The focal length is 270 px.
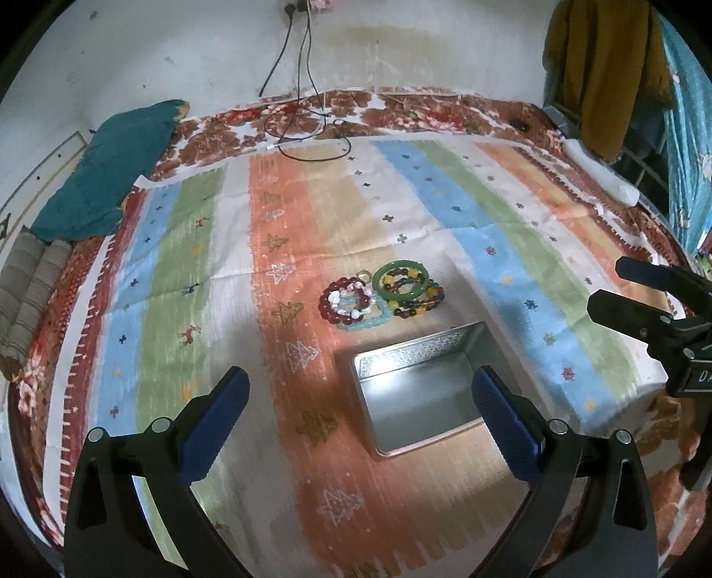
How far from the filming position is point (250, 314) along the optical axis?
326 mm

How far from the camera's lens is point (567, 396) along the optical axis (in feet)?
0.858

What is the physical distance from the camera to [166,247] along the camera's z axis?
40.1cm

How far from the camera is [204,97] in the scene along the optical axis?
0.680 metres

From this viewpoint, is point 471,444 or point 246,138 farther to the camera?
point 246,138

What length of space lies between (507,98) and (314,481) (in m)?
1.519

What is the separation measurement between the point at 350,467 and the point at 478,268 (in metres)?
0.325

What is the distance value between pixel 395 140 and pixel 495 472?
30.29 inches

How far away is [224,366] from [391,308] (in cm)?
21.7

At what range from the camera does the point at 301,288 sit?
0.357m

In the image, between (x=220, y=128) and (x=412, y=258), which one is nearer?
(x=412, y=258)

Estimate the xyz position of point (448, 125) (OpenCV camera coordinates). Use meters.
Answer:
(0.303, -0.580, 0.782)

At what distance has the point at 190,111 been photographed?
0.698 meters

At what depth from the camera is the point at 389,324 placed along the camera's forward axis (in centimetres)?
33.2

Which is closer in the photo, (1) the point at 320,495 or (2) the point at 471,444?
(1) the point at 320,495

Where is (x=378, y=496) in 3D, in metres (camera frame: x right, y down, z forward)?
(0.016, 0.190, 0.205)

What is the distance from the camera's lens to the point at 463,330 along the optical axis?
0.259m

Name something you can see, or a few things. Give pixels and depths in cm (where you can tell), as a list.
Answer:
- striped cloth [512,267]: 40.0 cm
- green bangle [402,277]
- teal pillow [111,174]
- folded striped cushion [31,294]
- dark red bead bracelet [341,301]
